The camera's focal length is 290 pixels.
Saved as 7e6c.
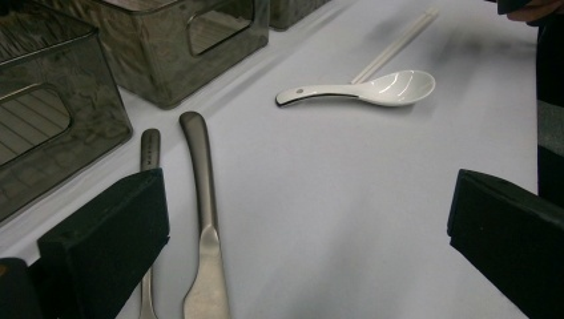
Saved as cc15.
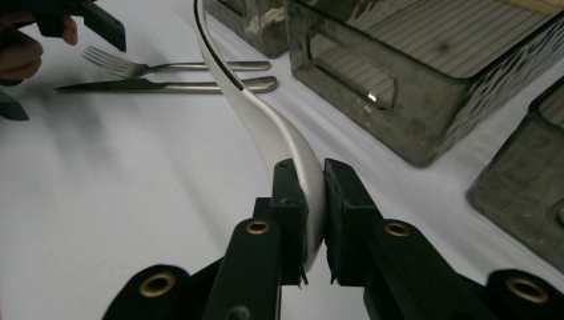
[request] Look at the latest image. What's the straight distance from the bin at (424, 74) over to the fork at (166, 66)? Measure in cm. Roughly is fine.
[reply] Roughly 25 centimetres
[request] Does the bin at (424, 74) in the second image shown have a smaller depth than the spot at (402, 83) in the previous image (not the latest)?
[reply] Yes
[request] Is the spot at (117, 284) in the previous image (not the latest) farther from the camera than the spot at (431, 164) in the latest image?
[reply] No
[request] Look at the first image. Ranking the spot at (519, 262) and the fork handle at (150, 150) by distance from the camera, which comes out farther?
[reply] The fork handle at (150, 150)
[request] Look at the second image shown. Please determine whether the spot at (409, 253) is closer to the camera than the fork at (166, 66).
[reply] Yes
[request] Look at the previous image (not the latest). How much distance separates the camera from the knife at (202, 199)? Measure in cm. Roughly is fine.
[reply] Roughly 18 centimetres
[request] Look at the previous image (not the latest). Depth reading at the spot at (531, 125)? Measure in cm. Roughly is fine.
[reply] Roughly 25 centimetres
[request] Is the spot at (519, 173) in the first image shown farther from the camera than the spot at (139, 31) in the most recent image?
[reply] No
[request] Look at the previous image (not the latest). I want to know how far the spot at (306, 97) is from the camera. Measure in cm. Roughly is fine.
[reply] Roughly 25 centimetres
